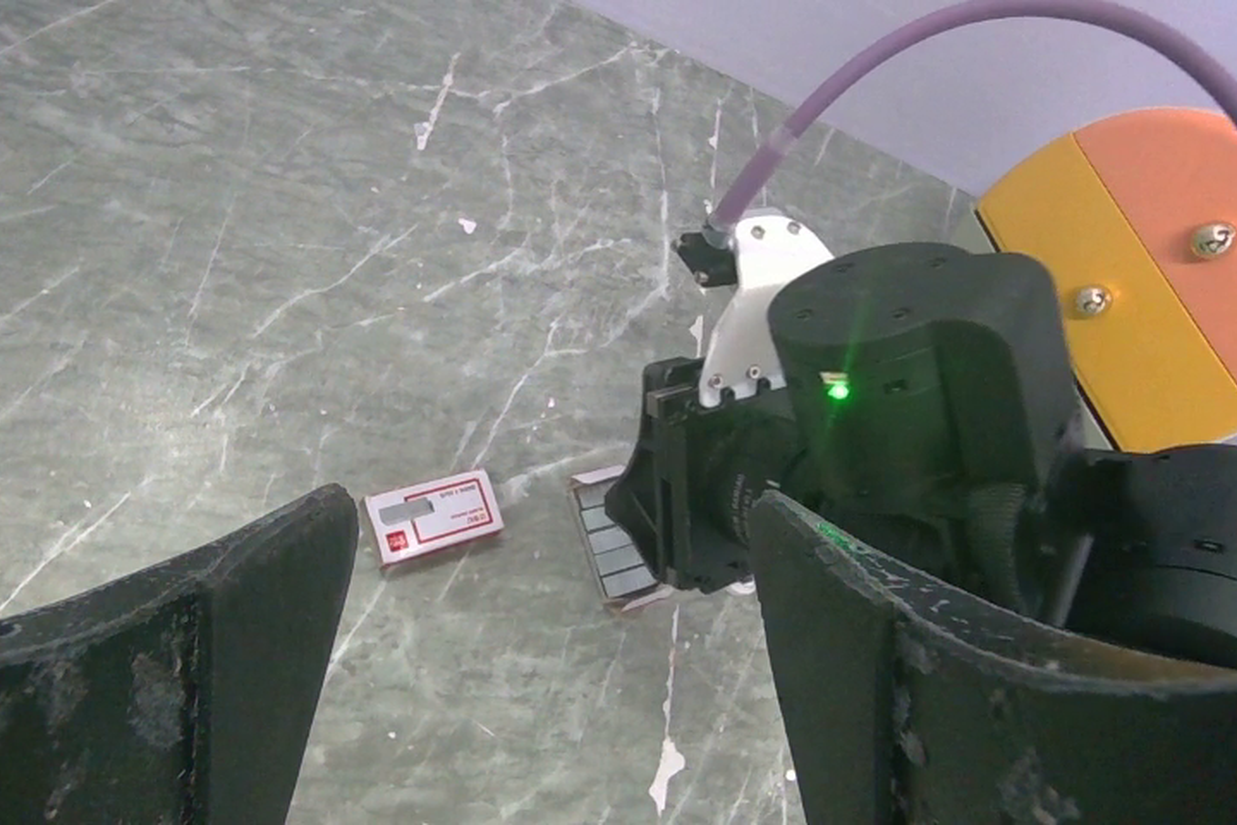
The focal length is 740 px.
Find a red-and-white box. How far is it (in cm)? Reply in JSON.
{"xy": [438, 514], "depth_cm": 39.8}
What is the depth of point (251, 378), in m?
0.404
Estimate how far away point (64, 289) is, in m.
0.385
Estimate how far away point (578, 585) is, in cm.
43.0
